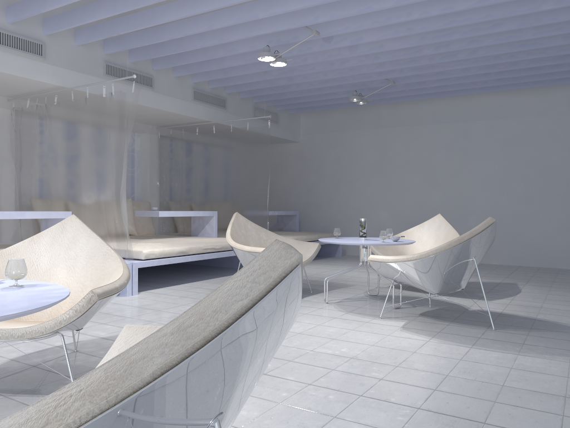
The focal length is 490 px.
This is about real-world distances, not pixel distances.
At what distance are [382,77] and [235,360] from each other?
19.8ft

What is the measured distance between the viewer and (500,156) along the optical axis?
286 inches

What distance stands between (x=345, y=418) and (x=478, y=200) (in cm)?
622

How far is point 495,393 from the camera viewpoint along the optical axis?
2164 mm

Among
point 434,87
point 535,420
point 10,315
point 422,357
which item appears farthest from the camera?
point 434,87

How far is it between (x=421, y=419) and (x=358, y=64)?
4556mm

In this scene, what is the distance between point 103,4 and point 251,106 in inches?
141

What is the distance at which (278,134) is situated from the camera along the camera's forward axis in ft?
27.5

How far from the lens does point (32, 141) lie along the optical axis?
5.28 m

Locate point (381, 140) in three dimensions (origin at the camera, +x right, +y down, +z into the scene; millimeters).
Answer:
(1598, -1228, 8217)

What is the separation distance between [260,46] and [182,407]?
489 cm

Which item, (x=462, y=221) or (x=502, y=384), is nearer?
(x=502, y=384)

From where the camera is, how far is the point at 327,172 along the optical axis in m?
8.75

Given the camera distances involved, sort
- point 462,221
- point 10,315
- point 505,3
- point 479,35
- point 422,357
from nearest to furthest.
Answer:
point 10,315, point 422,357, point 505,3, point 479,35, point 462,221

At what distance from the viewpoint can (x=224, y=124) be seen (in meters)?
7.15

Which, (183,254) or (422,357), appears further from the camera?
(183,254)

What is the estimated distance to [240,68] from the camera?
20.1 feet

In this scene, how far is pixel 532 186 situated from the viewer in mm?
7032

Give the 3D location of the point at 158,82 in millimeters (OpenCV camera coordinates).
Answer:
(-1546, -1607, 6051)

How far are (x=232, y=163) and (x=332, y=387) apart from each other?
4.72 meters

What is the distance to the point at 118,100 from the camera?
4.52 m

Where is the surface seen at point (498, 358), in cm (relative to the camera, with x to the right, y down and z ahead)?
(116, 78, 268)
